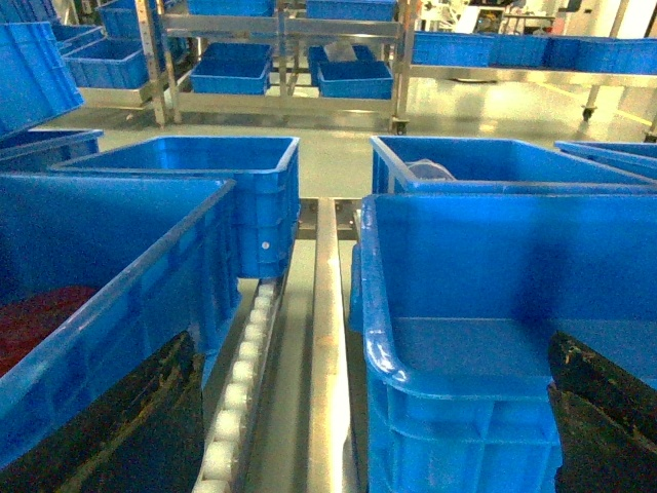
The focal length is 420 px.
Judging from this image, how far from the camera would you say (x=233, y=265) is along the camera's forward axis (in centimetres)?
52.9

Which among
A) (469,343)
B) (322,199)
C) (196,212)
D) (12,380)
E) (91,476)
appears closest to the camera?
(91,476)

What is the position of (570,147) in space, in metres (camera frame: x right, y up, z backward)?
(0.503, 0.236, -0.897)

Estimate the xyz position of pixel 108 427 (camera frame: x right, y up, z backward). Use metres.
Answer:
(-0.039, -0.029, -0.069)

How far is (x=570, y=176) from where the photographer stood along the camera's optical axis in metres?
0.733

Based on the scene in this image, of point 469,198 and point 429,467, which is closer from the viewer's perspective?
point 429,467

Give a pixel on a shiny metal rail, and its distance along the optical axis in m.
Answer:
(326, 350), 0.465 m

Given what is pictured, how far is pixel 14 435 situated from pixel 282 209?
0.458 m

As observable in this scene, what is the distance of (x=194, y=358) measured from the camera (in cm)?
9.4

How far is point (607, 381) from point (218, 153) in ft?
3.107

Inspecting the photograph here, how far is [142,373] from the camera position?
0.082 metres

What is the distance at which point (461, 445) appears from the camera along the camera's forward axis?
19.1 cm

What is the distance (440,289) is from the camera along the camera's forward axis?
1.630 ft

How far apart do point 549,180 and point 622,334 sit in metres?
0.399

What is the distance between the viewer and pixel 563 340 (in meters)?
0.096

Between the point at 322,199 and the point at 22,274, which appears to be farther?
the point at 322,199

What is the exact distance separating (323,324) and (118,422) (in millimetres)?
441

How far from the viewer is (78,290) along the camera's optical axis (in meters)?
0.492
